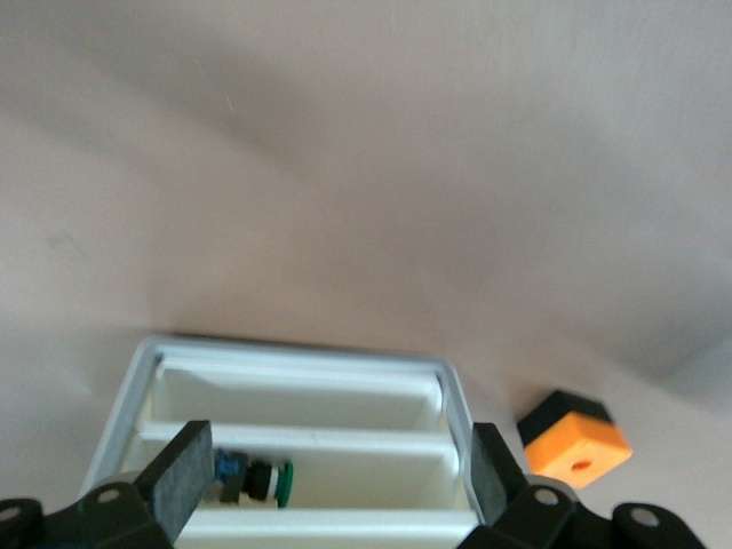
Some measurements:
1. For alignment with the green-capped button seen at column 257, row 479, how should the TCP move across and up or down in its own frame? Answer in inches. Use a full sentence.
The alignment correction needed for the green-capped button seen at column 257, row 479 in gripper coordinates is 3.1 in left and 4.4 in down.
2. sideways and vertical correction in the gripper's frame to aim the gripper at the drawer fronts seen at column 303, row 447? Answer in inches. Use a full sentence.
The sideways and vertical offset from the gripper's axis to the drawer fronts seen at column 303, row 447 is 1.7 in left and 3.4 in down.
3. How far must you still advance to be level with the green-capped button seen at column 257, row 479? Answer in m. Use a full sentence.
In the pointing direction, the distance still to close between the jaws and the green-capped button seen at column 257, row 479 is 0.176 m.
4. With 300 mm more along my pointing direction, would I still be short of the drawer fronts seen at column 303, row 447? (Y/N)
N
